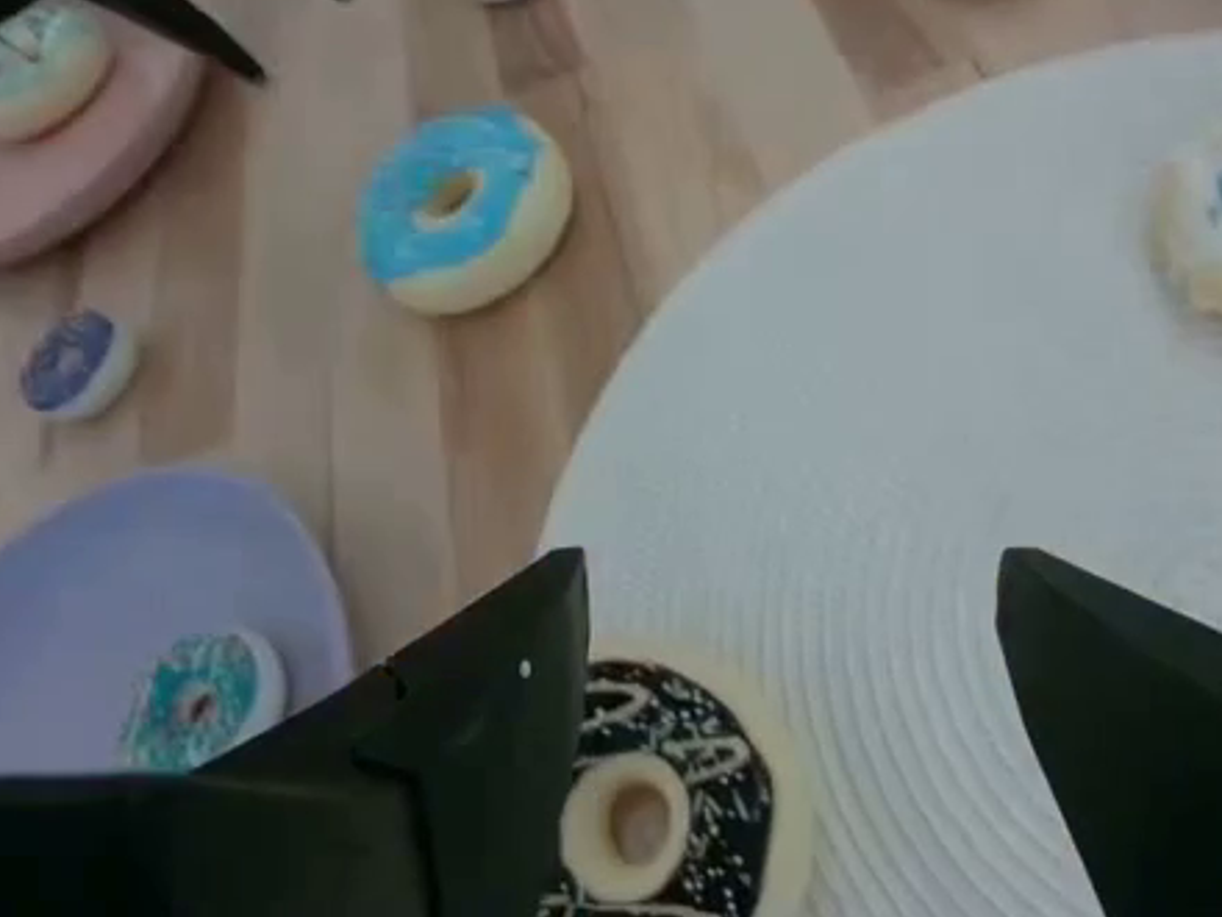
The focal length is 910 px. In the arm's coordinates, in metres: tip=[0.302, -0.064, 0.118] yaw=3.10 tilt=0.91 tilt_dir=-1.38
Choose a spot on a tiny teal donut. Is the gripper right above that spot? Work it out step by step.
Tiny teal donut: at (209, 704)
Spot straight below the gripper: (906, 768)
Error right in the picture ~ -0.198 m
Error up in the picture ~ 0.024 m
Picture right, in the arm's axes = (cos(yaw), sin(yaw)) = (cos(3.10), sin(3.10)) = (-0.999, 0.042)
Picture up, in the arm's axes = (-sin(yaw), cos(yaw)) = (-0.042, -0.999)
Move = error right * picture right + error up * picture up = -0.198 * (-0.999, 0.042) + 0.024 * (-0.042, -0.999) = (0.197, -0.032) m
Target = tip + move = (0.302, -0.064) + (0.197, -0.032) = (0.499, -0.096) m
Distance to move = sqrt(0.197**2 + (-0.032)**2) = 0.200 m
Lined up (within 0.02 m)? 0.200 >= 0.02, so no
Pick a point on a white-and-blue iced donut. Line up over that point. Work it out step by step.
White-and-blue iced donut: at (467, 195)
Spot straight below the gripper: (906, 768)
Error right in the picture ~ -0.132 m
Error up in the picture ~ 0.197 m
Picture right, in the arm's axes = (cos(yaw), sin(yaw)) = (cos(3.10), sin(3.10)) = (-0.999, 0.042)
Picture up, in the arm's axes = (-sin(yaw), cos(yaw)) = (-0.042, -0.999)
Move = error right * picture right + error up * picture up = -0.132 * (-0.999, 0.042) + 0.197 * (-0.042, -0.999) = (0.124, -0.202) m
Target = tip + move = (0.302, -0.064) + (0.124, -0.202) = (0.426, -0.266) m
Distance to move = sqrt(0.124**2 + (-0.202)**2) = 0.237 m
Already lined up (within 0.02 m)? 0.237 >= 0.02, so no
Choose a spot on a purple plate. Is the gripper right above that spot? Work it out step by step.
Purple plate: at (179, 557)
Spot straight below the gripper: (906, 768)
Error right in the picture ~ -0.236 m
Error up in the picture ~ 0.077 m
Picture right, in the arm's axes = (cos(yaw), sin(yaw)) = (cos(3.10), sin(3.10)) = (-0.999, 0.042)
Picture up, in the arm's axes = (-sin(yaw), cos(yaw)) = (-0.042, -0.999)
Move = error right * picture right + error up * picture up = -0.236 * (-0.999, 0.042) + 0.077 * (-0.042, -0.999) = (0.233, -0.087) m
Target = tip + move = (0.302, -0.064) + (0.233, -0.087) = (0.535, -0.151) m
Distance to move = sqrt(0.233**2 + (-0.087)**2) = 0.249 m
Lined up (within 0.02 m)? 0.249 >= 0.02, so no
